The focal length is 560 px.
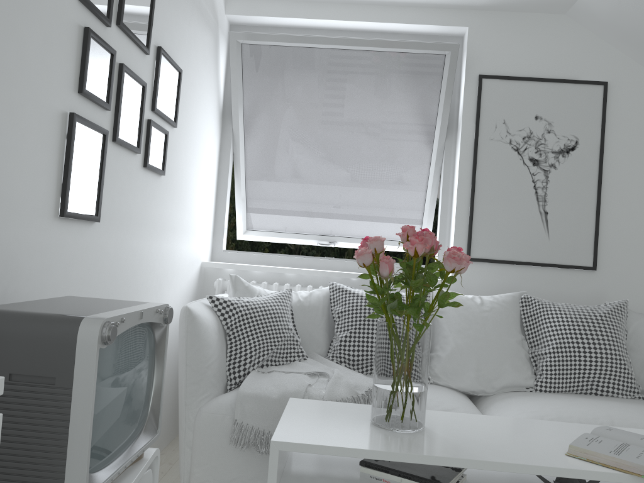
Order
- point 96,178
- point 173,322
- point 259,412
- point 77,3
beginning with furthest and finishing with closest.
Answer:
1. point 173,322
2. point 259,412
3. point 96,178
4. point 77,3

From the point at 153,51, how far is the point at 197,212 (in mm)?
995

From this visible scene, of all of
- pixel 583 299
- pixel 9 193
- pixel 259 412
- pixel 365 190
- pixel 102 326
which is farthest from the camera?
pixel 365 190

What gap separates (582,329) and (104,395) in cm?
222

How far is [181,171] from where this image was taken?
2702mm

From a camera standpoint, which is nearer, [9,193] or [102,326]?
[102,326]

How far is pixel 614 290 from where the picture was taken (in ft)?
10.3

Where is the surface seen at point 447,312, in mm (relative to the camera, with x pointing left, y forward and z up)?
(-615, 2734, -347)

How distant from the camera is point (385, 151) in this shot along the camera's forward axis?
11.3 feet

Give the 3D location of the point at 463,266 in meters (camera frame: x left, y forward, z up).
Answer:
(-0.40, 1.59, -0.07)

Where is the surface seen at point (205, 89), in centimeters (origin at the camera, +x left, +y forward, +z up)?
(63, 300, 82)

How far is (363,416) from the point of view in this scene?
5.70 feet

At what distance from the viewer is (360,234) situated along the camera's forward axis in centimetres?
372

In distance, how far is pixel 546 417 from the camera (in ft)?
7.19

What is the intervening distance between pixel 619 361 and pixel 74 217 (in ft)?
7.70

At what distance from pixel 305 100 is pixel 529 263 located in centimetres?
161

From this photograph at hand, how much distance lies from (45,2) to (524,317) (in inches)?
93.8

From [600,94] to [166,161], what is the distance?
95.0 inches

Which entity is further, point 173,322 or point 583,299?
point 583,299

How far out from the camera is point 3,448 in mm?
1041

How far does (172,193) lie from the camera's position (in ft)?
8.51

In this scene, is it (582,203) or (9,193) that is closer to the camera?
(9,193)

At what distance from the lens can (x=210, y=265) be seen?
3.19 metres
